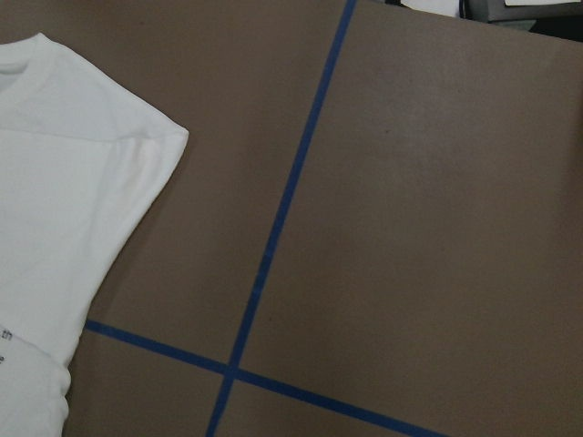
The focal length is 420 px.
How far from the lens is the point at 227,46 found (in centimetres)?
44.8

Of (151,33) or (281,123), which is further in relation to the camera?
(151,33)

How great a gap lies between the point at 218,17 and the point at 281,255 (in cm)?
26.7

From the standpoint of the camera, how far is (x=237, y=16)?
0.453 m

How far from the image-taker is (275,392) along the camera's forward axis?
384 millimetres

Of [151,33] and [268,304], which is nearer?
[268,304]

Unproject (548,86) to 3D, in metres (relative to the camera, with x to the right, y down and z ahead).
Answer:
(0.248, -0.126, 0.407)

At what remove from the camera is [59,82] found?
46.0cm

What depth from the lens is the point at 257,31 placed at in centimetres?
44.8

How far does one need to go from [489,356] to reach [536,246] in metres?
0.109

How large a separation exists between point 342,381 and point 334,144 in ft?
0.734

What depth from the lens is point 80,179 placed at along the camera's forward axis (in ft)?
1.432

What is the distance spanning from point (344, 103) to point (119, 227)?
0.842 feet

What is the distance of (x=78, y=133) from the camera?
1.467 feet

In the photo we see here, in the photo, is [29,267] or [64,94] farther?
[64,94]

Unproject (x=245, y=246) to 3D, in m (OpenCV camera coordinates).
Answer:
(-0.046, 0.028, 0.410)

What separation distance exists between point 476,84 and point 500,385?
0.926 feet

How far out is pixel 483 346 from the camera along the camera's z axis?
374 millimetres

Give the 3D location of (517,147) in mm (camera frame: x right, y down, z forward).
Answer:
(214, -67, 400)

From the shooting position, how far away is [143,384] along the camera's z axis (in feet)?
1.298

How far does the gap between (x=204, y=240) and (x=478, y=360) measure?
275 millimetres

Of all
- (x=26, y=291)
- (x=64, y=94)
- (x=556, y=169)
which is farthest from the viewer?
(x=64, y=94)

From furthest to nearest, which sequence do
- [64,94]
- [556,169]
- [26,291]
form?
[64,94]
[26,291]
[556,169]
